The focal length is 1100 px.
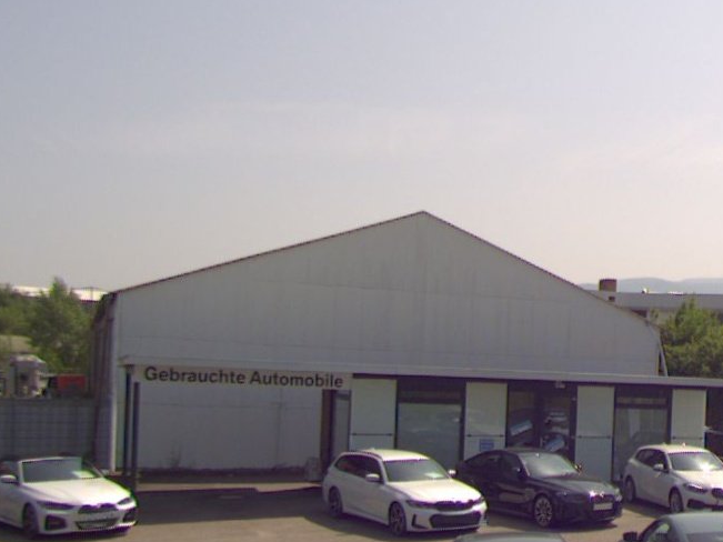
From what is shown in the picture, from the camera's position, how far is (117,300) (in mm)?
32563

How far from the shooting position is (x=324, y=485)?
81.2 feet

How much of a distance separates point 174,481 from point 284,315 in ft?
19.0

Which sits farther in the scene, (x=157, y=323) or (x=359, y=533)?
(x=157, y=323)

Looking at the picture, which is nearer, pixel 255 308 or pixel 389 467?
pixel 389 467

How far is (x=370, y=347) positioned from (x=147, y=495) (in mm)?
8723

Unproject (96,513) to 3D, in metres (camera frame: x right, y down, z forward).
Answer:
(-4.79, 4.37, 21.85)

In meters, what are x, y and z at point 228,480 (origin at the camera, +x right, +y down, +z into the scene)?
(-3.46, 5.40, 30.73)

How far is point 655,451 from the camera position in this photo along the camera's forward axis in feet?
83.1

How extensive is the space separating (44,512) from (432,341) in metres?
15.2

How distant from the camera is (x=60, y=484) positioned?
22471 mm

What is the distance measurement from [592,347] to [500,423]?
29.7 feet

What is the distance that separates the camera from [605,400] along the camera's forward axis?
93.9ft

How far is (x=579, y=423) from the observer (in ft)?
93.2

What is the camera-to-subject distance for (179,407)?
32.7 meters

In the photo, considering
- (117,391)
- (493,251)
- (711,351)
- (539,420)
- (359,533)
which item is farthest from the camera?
(711,351)

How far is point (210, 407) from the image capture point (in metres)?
32.9

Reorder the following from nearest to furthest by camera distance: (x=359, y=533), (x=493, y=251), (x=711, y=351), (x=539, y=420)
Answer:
(x=359, y=533), (x=539, y=420), (x=493, y=251), (x=711, y=351)

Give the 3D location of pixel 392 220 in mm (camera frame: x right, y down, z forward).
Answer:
(1002, -1494, 34523)

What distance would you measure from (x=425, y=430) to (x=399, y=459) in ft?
14.8

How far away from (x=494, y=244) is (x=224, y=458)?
403 inches

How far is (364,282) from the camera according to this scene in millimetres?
34156

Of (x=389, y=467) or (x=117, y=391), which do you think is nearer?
(x=389, y=467)
